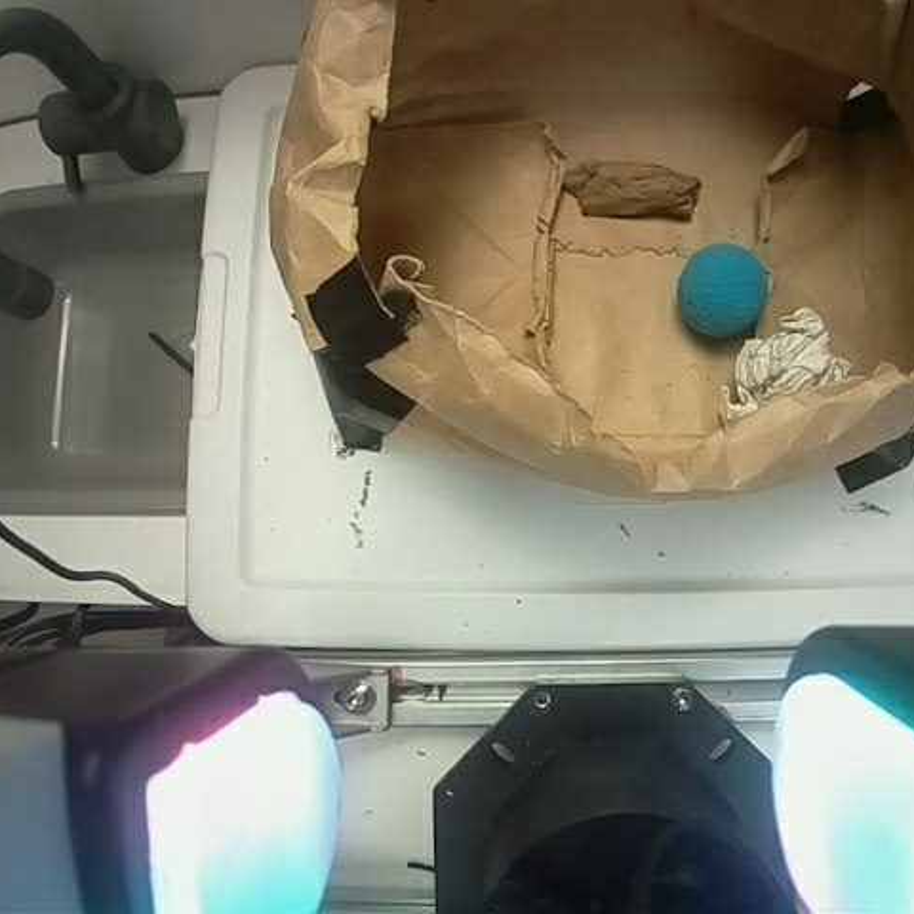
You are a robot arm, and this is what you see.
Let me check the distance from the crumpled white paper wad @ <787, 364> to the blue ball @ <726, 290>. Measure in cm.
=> About 4.0 cm
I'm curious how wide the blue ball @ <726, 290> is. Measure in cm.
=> About 3.8 cm
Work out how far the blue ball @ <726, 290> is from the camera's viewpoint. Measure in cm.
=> About 26.2 cm
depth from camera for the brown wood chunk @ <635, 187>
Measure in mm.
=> About 283 mm
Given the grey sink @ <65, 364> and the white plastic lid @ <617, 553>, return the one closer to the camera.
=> The white plastic lid
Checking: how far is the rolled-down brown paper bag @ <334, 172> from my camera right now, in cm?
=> About 18.8 cm
